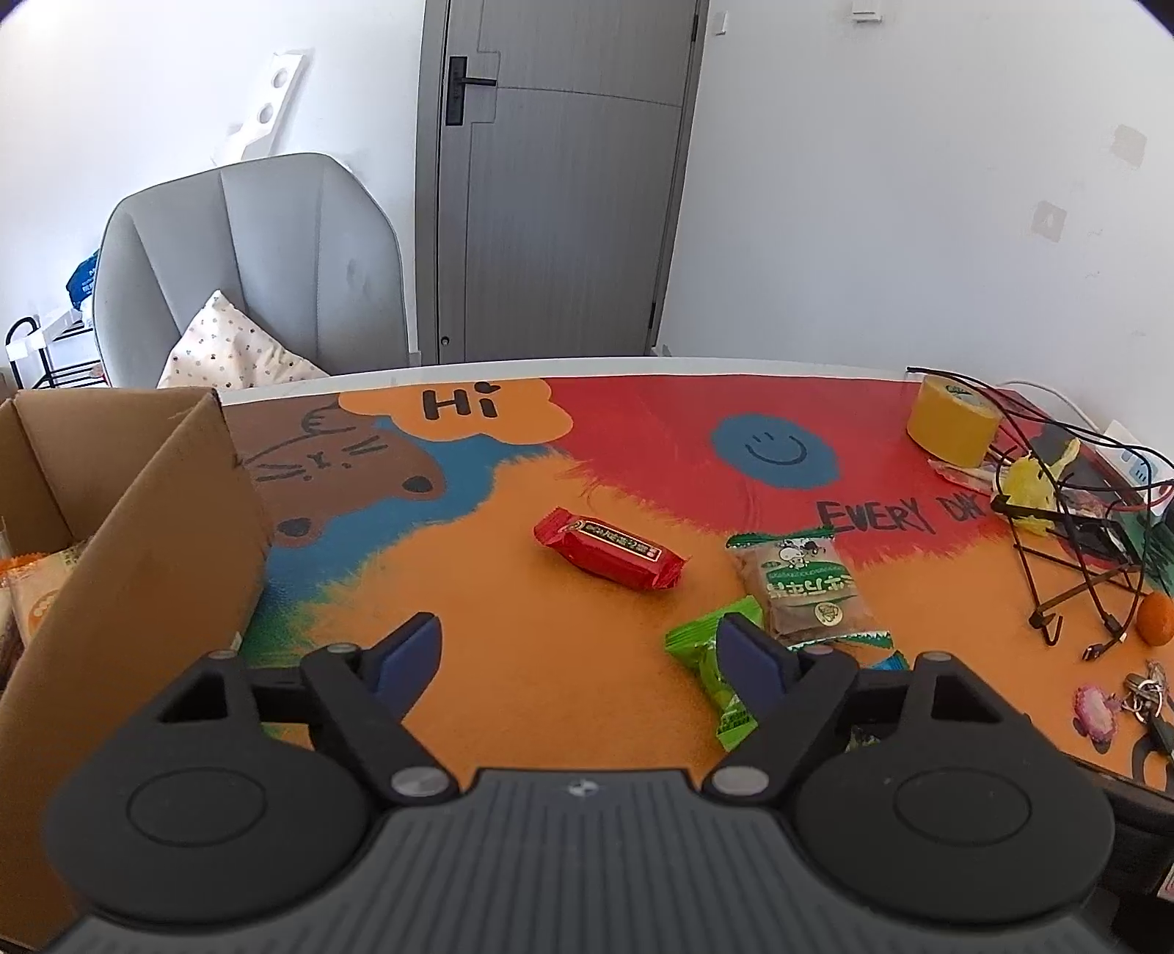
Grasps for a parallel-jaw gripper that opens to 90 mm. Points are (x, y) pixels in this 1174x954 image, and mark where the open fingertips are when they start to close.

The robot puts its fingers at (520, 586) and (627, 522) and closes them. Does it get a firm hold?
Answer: Yes

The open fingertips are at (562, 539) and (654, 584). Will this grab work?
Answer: No

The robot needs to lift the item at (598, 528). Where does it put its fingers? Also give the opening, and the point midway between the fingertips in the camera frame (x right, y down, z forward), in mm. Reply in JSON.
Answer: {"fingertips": [[565, 602], [638, 524]], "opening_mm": 63, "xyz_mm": [11, 31, 249]}

